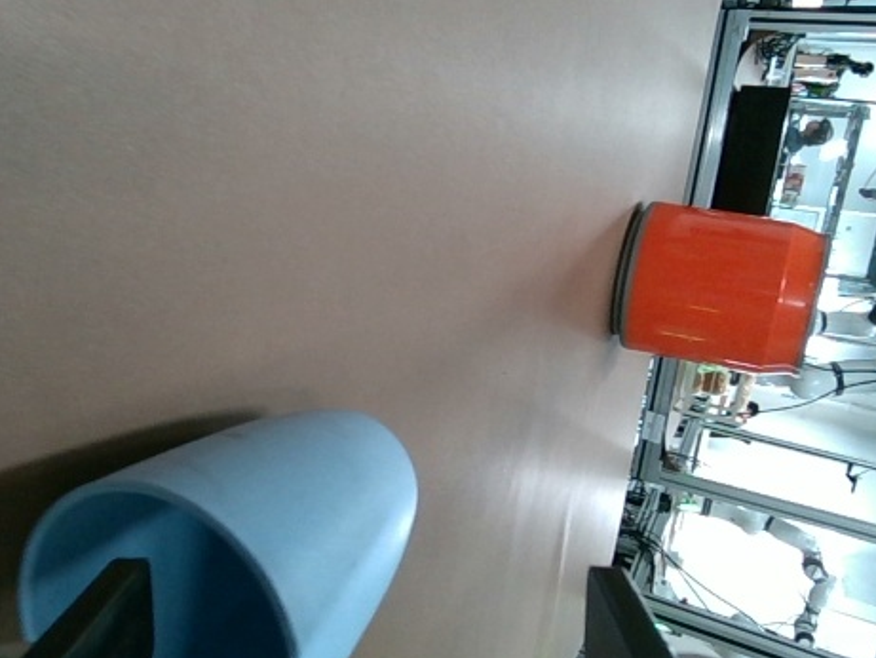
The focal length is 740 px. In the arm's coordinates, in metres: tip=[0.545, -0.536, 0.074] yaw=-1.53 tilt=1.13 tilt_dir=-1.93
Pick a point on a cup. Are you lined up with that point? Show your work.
Cup: pixel (318, 510)
Going straight down, the gripper lands at: (324, 588)
Error right in the picture ~ 0.014 m
Error up in the picture ~ 0.008 m
Picture right, in the arm's axes = (cos(yaw), sin(yaw)) = (cos(-1.53), sin(-1.53)) = (0.041, -0.999)
Picture up, in the arm's axes = (-sin(yaw), cos(yaw)) = (0.999, 0.041)
Move = error right * picture right + error up * picture up = 0.014 * (0.041, -0.999) + 0.008 * (0.999, 0.041) = (0.009, -0.014) m
New position = tip + move = (0.545, -0.536) + (0.009, -0.014) = (0.554, -0.550) m
Length of the move = sqrt(0.009**2 + (-0.014)**2) = 0.017 m
Lined up (within 0.02 m)? 0.017 < 0.02, so yes
